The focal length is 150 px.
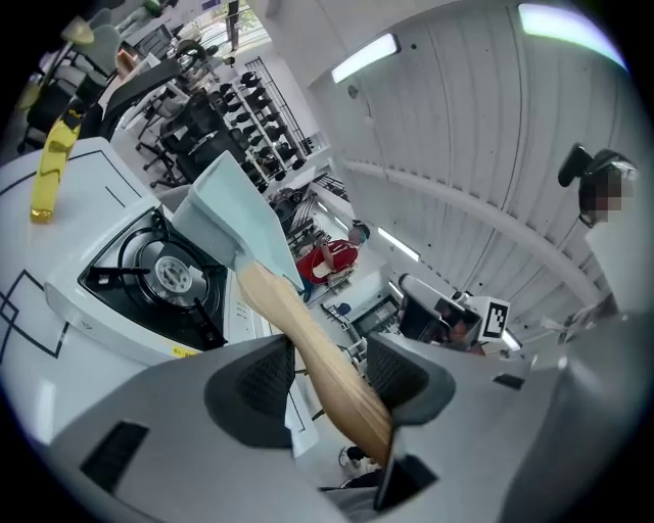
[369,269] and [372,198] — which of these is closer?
[372,198]

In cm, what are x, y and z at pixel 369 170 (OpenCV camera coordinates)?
(80.2, -181.7, 273.3)

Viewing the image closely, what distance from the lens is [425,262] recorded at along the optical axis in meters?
3.217

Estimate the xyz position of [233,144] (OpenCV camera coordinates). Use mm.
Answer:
(-1250, -1546, 1546)

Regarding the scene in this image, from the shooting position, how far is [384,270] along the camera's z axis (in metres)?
5.286

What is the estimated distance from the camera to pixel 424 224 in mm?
2523

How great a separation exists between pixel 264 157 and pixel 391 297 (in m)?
6.676

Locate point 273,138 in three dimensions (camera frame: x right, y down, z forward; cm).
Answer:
(-98.8, -221.0, 223.6)

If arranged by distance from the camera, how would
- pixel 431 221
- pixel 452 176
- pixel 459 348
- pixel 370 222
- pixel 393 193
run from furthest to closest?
pixel 370 222, pixel 393 193, pixel 431 221, pixel 452 176, pixel 459 348

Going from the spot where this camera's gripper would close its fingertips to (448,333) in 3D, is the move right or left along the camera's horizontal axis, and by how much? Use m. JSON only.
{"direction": "right", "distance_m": 0.172}

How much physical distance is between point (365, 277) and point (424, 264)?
2.095m

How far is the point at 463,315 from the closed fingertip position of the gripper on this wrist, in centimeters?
20.2

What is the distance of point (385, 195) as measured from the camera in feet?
10.047

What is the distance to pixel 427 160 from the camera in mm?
1627

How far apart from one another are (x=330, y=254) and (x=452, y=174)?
180.0 cm

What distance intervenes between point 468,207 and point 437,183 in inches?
22.44

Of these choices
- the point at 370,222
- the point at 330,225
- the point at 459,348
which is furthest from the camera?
the point at 330,225

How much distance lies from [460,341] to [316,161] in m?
3.903

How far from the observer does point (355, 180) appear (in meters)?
3.784

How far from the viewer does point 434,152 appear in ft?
4.750

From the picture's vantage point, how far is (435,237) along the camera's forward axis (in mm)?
2445

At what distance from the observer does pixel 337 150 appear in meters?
3.214

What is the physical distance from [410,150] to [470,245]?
5.331 ft

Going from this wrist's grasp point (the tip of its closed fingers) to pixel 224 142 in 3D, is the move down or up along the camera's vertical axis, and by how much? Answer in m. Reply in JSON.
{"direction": "up", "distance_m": 1.585}

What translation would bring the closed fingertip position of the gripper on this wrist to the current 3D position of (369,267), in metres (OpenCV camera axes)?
(1.383, 0.127, 5.061)

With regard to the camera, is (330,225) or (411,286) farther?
(330,225)
